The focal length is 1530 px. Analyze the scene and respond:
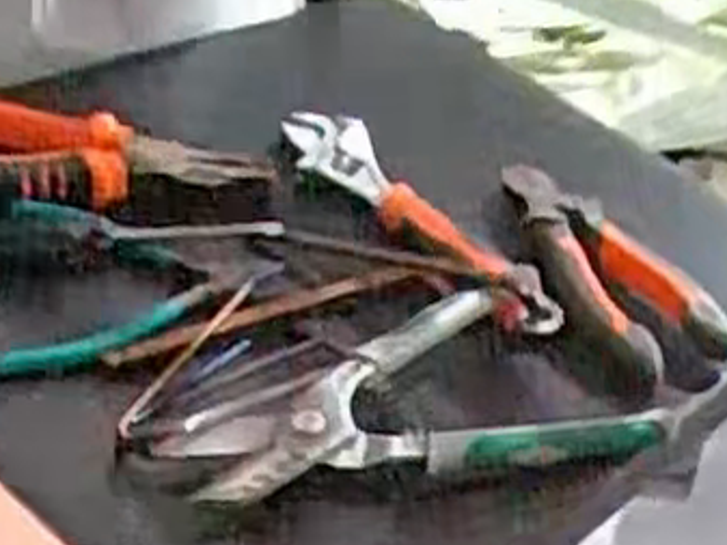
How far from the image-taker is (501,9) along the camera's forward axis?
4.015 ft

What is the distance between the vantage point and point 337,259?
682 millimetres

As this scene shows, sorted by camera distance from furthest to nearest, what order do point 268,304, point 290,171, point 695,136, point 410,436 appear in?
point 695,136, point 290,171, point 268,304, point 410,436

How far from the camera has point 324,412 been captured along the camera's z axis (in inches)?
22.37

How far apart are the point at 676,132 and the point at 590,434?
55.8 cm

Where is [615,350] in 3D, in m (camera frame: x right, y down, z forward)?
(0.109, 0.033, 0.658)

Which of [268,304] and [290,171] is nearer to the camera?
[268,304]

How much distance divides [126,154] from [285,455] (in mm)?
199

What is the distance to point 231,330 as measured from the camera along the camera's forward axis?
652 millimetres

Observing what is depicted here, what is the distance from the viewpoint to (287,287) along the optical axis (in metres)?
0.690

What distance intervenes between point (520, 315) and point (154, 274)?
0.530ft

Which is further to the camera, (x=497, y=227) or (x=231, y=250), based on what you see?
(x=497, y=227)

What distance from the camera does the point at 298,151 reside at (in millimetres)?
750

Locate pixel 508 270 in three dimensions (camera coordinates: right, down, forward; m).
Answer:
(0.061, -0.001, 0.640)

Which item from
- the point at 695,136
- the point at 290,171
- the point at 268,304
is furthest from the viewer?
the point at 695,136

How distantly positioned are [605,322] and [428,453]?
5.11 inches

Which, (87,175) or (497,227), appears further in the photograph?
(497,227)

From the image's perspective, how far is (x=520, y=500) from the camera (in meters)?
0.581

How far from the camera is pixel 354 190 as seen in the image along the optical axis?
0.739 metres

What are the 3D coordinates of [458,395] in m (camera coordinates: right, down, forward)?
(0.039, 0.051, 0.632)

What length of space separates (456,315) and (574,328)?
2.60 inches

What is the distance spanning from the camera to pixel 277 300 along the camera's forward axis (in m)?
0.675

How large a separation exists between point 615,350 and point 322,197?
0.157 metres
